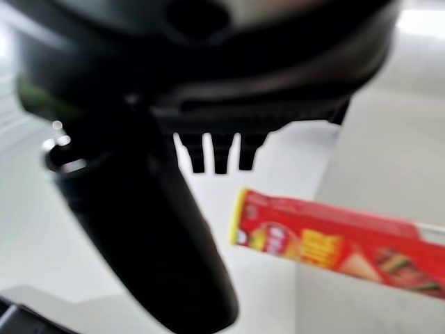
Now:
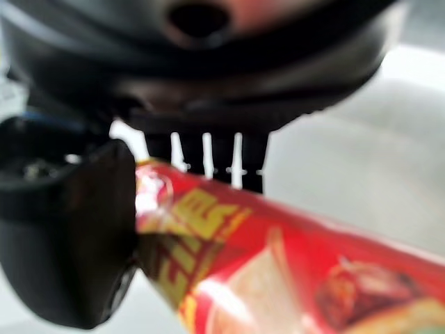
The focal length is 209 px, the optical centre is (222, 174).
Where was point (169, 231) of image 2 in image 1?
[315, 258]
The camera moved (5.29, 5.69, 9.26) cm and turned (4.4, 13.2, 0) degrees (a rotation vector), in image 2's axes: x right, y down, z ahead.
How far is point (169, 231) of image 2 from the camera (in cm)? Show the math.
In image 1: (315, 258)
Lens distortion: small
With the camera's turn undone = (315, 258) rotated by (-4.4, -13.2, 0) degrees = (264, 270)
Disparity in x = 264 − 169 = 95 px
Pixels from centre = 264 − 222 = 42 px
Depth = (focal length × move right − pixels from centre × move ahead) / disparity = (209 × 5.29 − 42 × 9.26) / 95 = (1105.61 − 388.92) / 95 = 716.69 / 95 = 7.5 cm
